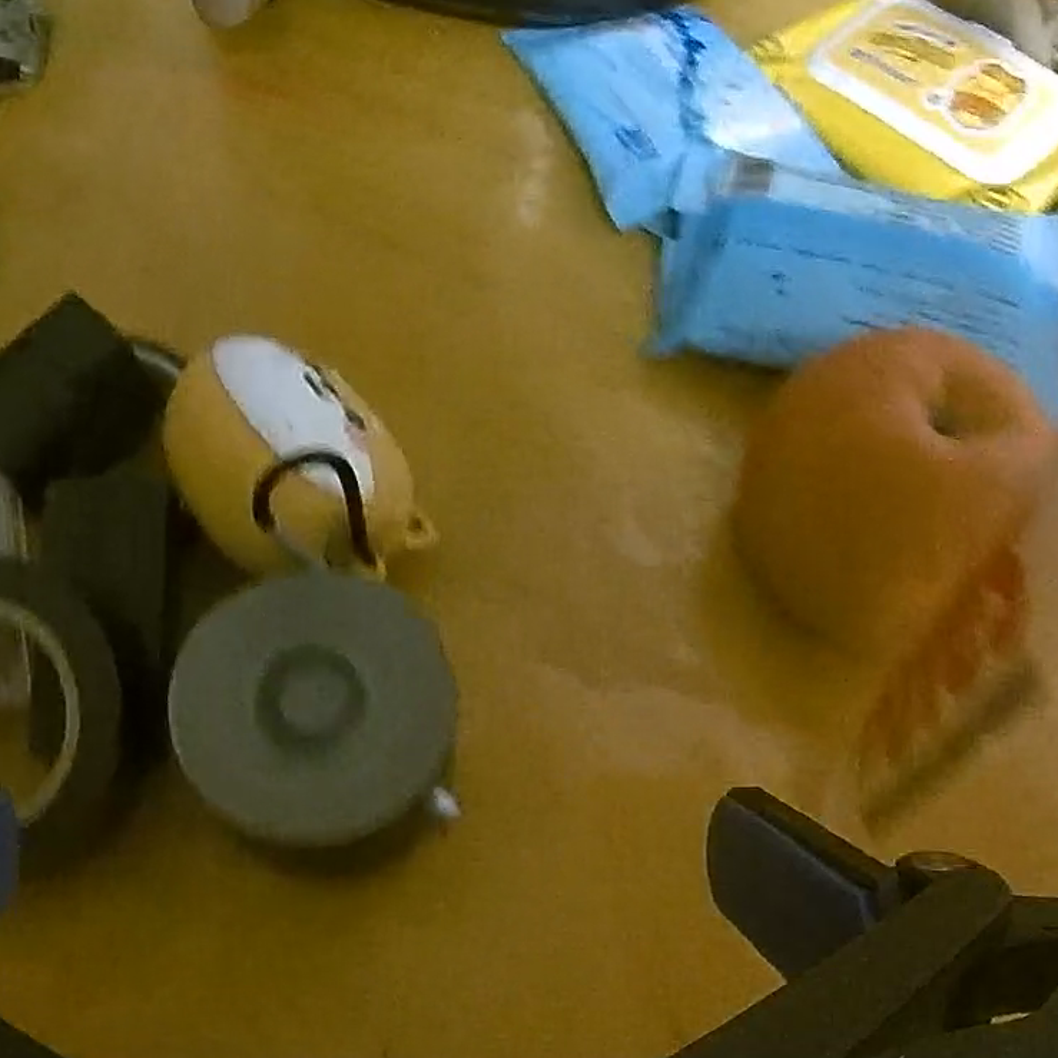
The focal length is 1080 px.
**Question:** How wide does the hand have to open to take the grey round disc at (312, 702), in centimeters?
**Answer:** 5.7 centimeters

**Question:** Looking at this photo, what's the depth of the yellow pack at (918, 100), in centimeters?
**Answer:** 30.4 centimeters

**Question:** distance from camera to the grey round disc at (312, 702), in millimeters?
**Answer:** 213 millimeters

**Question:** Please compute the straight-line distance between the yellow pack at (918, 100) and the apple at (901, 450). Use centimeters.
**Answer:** 17.5 centimeters

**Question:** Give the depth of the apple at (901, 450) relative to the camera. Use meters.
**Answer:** 0.208 meters

